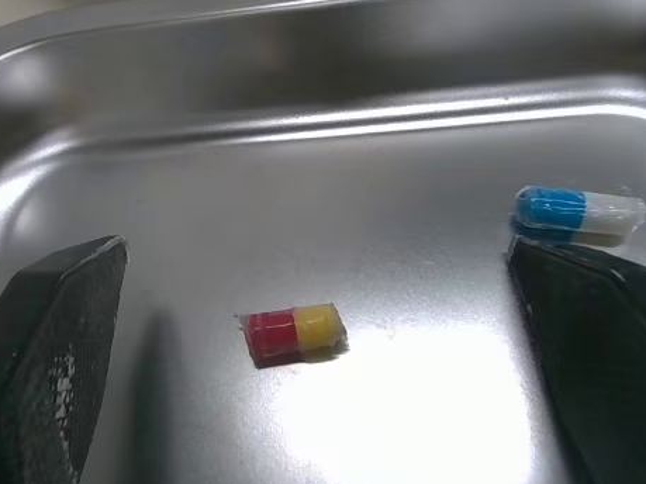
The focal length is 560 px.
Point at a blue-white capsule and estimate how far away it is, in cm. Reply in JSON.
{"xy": [542, 207], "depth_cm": 10.2}
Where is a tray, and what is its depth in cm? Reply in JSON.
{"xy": [325, 137], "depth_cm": 12.8}
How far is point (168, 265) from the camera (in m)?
0.116
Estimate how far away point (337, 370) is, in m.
0.099
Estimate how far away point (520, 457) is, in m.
0.087
